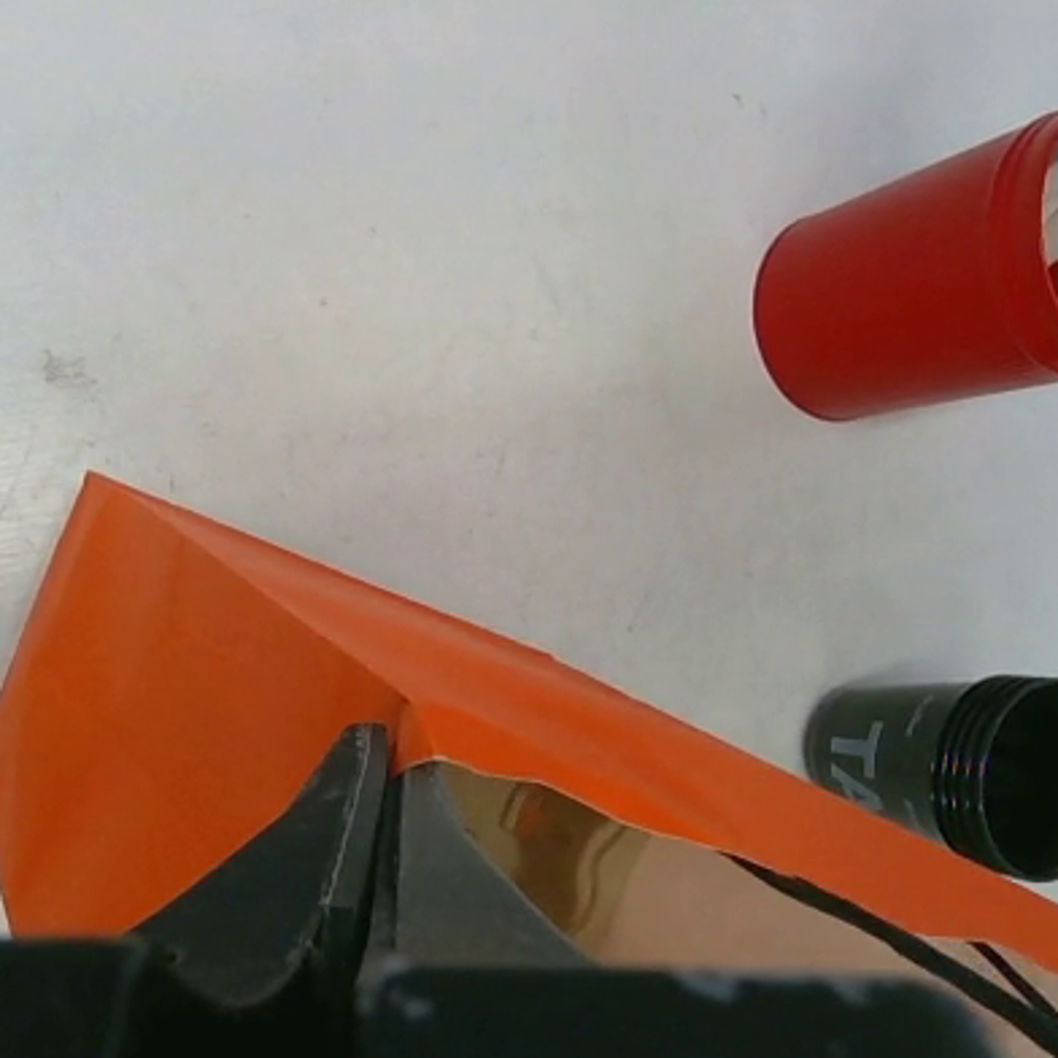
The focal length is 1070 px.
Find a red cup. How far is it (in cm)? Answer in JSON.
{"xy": [905, 298], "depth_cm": 44.6}
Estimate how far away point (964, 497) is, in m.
0.591
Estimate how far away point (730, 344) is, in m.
0.519
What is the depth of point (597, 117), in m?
0.483
